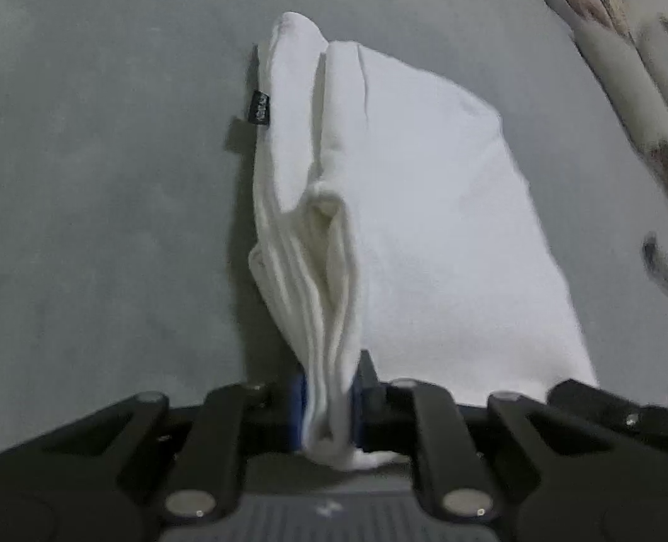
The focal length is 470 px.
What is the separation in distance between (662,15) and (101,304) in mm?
2741

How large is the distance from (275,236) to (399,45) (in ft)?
0.935

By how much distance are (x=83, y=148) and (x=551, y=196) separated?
0.398 m

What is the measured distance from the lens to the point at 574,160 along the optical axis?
1.733ft

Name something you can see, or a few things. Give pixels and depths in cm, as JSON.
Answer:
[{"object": "folded white garment", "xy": [418, 211], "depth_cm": 21.6}]

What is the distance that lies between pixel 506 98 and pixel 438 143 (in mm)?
283

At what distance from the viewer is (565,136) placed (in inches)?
22.00

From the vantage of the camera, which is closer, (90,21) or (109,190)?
(109,190)

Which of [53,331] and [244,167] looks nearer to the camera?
[53,331]

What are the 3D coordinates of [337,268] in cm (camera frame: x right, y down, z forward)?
(0.1, -0.1, 14.9)

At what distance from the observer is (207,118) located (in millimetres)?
206

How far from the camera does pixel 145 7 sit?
213mm

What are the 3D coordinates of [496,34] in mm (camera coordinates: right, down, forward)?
(246, -355, 613)

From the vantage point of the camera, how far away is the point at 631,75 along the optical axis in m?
1.047

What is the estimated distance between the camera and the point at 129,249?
0.155 m

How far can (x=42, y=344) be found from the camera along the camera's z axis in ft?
0.402

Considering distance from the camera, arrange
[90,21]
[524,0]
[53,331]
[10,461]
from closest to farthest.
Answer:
[10,461] < [53,331] < [90,21] < [524,0]

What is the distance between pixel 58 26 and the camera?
17.3cm
